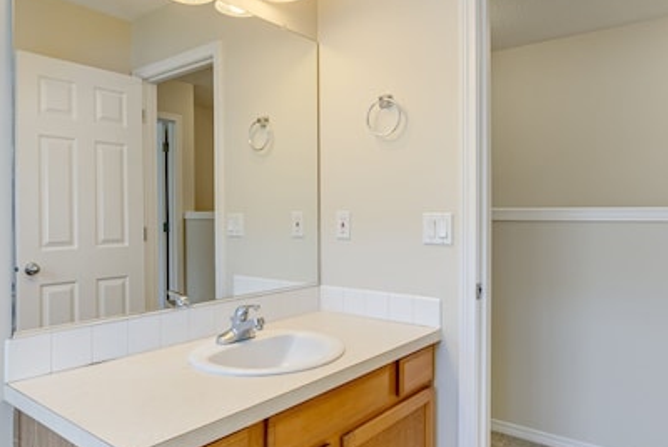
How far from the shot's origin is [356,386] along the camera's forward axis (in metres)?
1.42

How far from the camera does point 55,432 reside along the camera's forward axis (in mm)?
1025

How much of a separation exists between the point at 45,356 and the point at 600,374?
2.47 metres

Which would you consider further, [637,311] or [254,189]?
[637,311]

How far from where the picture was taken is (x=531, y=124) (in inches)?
115

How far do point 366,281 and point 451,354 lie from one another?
0.43 meters

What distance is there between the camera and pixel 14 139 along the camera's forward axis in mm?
1181

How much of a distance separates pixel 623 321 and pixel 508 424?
0.83 meters

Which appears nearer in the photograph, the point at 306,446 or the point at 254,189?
the point at 306,446

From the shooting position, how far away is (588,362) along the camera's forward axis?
8.35 feet

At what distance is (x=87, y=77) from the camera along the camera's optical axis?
138cm

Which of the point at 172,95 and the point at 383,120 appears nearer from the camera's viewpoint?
the point at 172,95

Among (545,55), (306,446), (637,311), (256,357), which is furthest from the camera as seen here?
(545,55)

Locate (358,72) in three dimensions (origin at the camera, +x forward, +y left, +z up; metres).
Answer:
(2.01, -0.09, 0.61)

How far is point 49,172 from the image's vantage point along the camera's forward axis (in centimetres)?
126

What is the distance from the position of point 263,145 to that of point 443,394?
3.85 feet

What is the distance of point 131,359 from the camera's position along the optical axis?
1377 millimetres

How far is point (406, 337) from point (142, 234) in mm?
933

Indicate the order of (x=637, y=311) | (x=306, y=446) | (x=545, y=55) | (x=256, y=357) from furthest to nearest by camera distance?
(x=545, y=55) > (x=637, y=311) > (x=256, y=357) > (x=306, y=446)

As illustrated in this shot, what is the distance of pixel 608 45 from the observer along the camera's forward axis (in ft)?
8.74

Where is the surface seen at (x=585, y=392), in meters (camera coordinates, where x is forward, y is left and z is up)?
(2.54, -1.25, -0.85)

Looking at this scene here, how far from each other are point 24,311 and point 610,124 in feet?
9.09

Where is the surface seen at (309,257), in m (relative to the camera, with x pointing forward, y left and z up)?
(2.10, 0.11, -0.15)
